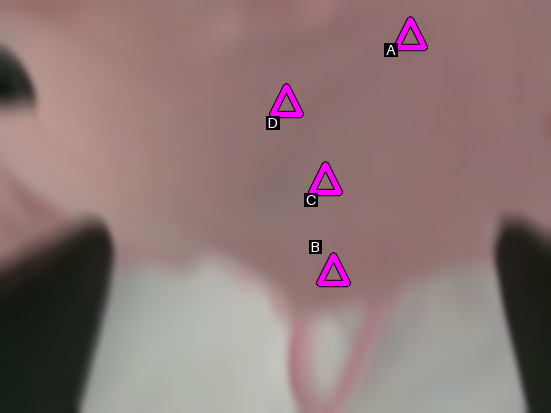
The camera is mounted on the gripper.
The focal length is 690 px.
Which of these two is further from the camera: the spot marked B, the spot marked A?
The spot marked B is more distant.
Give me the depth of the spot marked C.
21.7 cm.
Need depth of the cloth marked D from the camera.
Its depth is about 19.2 cm.
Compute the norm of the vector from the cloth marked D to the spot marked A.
Roughly 4.2 cm.
